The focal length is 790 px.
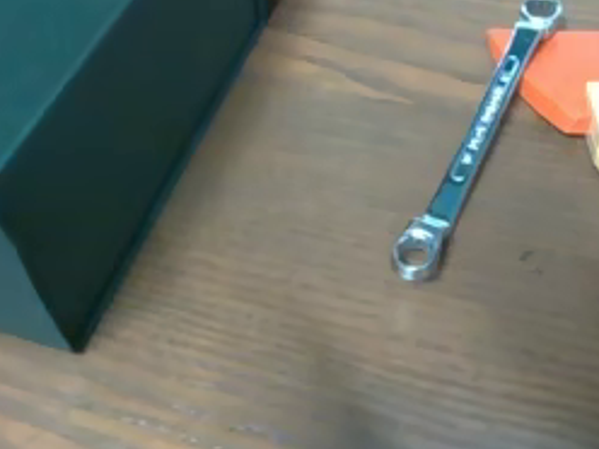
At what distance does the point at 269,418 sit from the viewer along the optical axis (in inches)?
9.55

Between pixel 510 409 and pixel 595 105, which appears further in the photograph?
pixel 595 105

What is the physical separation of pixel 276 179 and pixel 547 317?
4.37 inches

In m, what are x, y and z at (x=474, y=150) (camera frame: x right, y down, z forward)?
(0.068, -0.029, 0.297)

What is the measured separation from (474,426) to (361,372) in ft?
0.125

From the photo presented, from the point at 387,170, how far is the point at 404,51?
2.81 inches

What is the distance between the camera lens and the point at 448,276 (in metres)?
0.271

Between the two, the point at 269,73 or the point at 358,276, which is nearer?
the point at 358,276

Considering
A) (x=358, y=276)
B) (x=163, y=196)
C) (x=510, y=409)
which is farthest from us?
(x=163, y=196)

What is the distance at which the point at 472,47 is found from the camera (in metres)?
0.345

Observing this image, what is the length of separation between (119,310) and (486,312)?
12.2cm

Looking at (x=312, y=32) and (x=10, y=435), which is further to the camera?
(x=312, y=32)

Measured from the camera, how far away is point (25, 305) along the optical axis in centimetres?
23.9

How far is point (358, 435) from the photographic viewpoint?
0.238m

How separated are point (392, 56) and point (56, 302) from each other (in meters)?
0.180

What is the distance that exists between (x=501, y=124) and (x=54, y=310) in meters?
0.184

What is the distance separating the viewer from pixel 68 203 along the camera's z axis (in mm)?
234

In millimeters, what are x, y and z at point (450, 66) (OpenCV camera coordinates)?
(67, -70, 337)

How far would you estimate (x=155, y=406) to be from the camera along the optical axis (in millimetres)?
247

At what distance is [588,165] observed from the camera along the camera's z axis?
0.300m

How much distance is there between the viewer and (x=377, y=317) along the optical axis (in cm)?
26.3

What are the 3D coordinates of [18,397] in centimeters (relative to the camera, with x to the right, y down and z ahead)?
(-8.6, 5.3, 25.1)

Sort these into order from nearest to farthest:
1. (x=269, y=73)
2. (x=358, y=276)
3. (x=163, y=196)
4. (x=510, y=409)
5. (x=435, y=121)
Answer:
(x=510, y=409), (x=358, y=276), (x=163, y=196), (x=435, y=121), (x=269, y=73)
